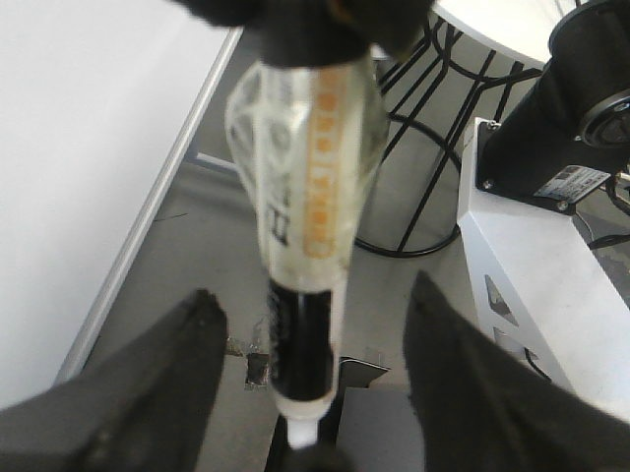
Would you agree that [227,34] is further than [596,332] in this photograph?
Yes

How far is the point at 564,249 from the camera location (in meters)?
0.446

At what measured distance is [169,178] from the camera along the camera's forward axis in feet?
1.565

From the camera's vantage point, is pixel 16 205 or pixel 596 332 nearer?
pixel 16 205

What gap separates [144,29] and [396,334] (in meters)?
0.975

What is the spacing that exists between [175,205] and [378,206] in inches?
21.98

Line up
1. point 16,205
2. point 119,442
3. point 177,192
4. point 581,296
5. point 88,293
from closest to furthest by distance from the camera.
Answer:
point 119,442 < point 16,205 < point 88,293 < point 581,296 < point 177,192

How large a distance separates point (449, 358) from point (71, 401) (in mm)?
64

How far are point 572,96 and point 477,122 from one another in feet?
0.436

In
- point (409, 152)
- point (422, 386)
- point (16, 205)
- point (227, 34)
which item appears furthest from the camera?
point (409, 152)

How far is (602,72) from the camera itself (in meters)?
0.329

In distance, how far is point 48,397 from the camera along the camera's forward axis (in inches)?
2.77

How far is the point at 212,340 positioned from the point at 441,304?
0.050 meters

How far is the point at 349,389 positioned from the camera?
0.908 m

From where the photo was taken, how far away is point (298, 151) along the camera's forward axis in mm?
72

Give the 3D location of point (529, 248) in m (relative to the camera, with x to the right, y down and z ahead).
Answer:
(0.193, 0.031, 0.440)

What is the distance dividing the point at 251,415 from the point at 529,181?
82.5 centimetres

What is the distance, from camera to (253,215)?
1272 millimetres

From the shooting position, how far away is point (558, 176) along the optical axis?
1.350 feet

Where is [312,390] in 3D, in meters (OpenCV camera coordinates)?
(-0.001, 0.036, 0.099)

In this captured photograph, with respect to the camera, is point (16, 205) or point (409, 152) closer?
point (16, 205)

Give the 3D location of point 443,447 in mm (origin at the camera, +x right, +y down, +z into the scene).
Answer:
(24, 45, 93)

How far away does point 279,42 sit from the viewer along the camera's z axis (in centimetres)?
6.5
